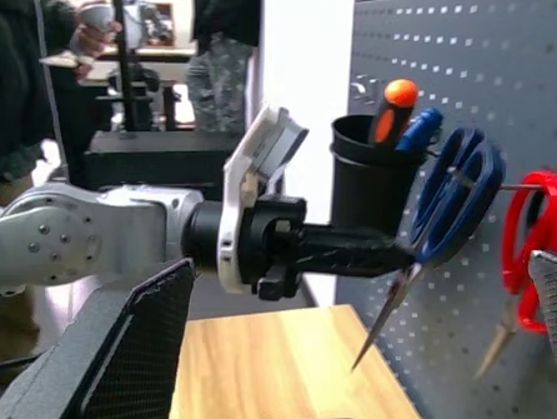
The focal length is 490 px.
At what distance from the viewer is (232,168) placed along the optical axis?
12.08 inches

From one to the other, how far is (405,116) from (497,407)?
0.240 m

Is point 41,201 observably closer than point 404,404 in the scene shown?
Yes

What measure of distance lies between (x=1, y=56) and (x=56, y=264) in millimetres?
845

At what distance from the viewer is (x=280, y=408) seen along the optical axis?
0.498 metres

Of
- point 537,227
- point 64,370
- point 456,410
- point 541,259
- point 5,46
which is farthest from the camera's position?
point 5,46

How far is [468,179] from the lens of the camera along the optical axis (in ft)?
0.835

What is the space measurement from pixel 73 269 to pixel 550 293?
27.1 cm

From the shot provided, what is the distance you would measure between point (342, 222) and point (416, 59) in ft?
0.606

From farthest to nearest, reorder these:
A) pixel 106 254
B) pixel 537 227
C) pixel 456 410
1. pixel 456 410
2. pixel 106 254
3. pixel 537 227

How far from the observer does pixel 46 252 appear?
0.292m

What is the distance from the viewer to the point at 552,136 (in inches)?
11.58

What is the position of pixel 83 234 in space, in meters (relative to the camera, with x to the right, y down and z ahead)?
(-0.114, 0.015, 0.297)

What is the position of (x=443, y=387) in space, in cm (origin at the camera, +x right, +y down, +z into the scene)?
(16.2, 17.3, 45.6)

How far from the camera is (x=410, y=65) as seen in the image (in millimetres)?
491

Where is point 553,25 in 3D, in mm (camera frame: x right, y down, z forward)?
(168, -112, 290)

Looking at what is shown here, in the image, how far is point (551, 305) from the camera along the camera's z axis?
0.306 feet

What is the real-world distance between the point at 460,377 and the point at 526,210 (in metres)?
0.206

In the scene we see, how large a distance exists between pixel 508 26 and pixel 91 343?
353 millimetres

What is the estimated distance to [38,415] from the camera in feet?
0.190

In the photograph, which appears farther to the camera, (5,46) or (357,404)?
(5,46)

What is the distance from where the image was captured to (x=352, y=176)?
39.1 cm

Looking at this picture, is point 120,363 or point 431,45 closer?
point 120,363
